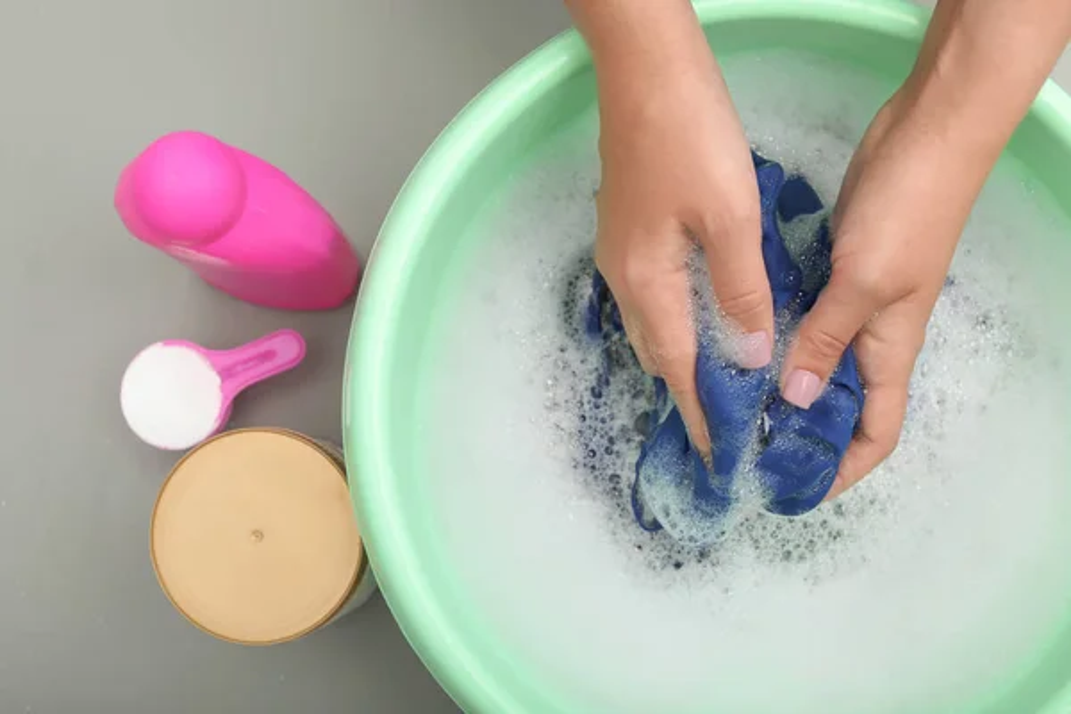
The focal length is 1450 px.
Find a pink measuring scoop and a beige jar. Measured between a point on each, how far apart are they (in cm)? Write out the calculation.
Pink measuring scoop: at (199, 384), depth ≈ 73.3 cm
Beige jar: at (259, 538), depth ≈ 69.3 cm
Difference across the image ≈ 8.2 cm
Depth difference = 73.3 − 69.3 = 4.0 cm
Total distance = √(difference across the image² + depth difference²) = √(8.2² + 4.0²) = 9.1 cm
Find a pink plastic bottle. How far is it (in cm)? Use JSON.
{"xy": [236, 224], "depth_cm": 64.4}
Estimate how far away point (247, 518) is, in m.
0.69
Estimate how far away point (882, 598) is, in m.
0.67
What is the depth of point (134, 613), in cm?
76.2
